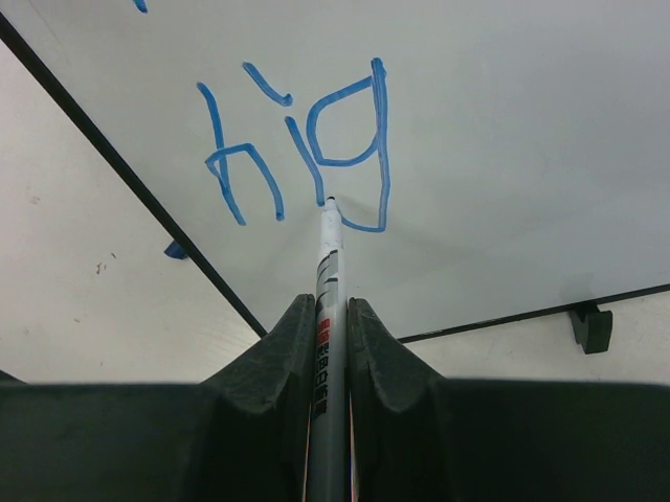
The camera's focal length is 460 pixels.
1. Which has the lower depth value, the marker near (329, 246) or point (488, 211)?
That's the marker near (329, 246).
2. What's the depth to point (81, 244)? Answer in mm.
Depth: 356 millimetres.
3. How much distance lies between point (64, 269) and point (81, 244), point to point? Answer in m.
Best guess: 0.025 metres.
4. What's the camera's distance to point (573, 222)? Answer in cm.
The camera is 20.8 centimetres from point (573, 222).
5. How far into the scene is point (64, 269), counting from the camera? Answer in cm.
Close to 35.8 centimetres.
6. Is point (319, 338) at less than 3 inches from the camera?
No
